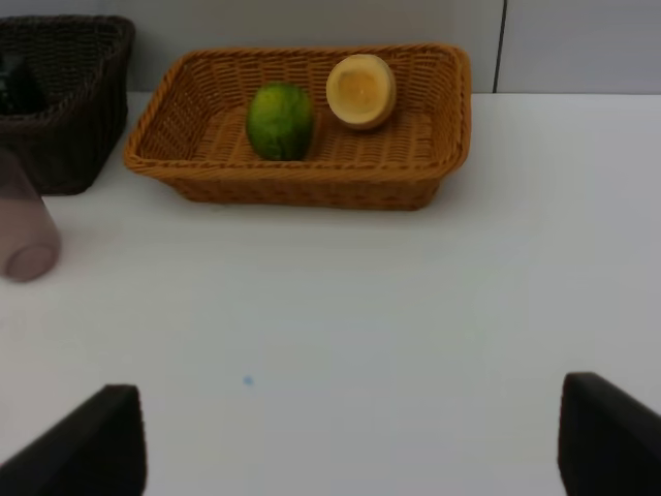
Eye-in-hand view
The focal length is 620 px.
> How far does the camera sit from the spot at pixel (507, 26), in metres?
0.592
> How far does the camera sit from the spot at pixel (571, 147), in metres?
0.586
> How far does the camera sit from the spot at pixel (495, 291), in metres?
0.474
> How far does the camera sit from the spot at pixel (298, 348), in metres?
0.456
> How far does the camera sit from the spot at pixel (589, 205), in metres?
0.530
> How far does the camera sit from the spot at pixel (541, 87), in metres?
0.638
